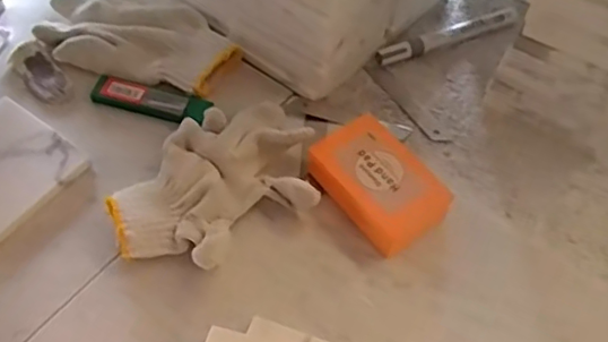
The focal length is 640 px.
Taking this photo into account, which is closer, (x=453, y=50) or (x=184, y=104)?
(x=184, y=104)

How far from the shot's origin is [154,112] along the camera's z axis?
513 mm

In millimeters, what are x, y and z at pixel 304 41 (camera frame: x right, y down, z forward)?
(0, -101, 503)

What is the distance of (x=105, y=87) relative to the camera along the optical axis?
52.8cm

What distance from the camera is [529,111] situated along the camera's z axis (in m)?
0.519

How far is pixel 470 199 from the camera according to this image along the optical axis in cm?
48.8

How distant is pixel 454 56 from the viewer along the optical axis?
57.6 cm

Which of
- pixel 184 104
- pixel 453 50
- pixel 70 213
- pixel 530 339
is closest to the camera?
pixel 530 339

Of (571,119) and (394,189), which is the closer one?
(394,189)

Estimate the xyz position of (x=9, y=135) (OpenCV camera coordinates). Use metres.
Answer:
(-0.227, -0.027, 0.497)

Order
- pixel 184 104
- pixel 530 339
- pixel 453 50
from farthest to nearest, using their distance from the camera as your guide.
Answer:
pixel 453 50 → pixel 184 104 → pixel 530 339

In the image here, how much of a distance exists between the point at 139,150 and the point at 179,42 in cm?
10.8

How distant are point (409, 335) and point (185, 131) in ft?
0.722

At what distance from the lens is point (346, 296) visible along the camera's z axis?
1.426 ft

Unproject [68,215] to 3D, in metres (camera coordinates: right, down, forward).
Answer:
(-0.173, 0.033, 0.471)

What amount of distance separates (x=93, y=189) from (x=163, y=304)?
11.1 cm

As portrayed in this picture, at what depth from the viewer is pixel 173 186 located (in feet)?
1.516

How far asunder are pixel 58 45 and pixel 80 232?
0.585ft

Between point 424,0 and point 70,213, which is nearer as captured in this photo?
point 70,213

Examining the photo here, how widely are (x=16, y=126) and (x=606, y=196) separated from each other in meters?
0.459

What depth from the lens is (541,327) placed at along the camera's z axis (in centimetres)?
42.3

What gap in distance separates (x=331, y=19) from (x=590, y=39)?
18.1 cm

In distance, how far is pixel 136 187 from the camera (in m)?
0.468
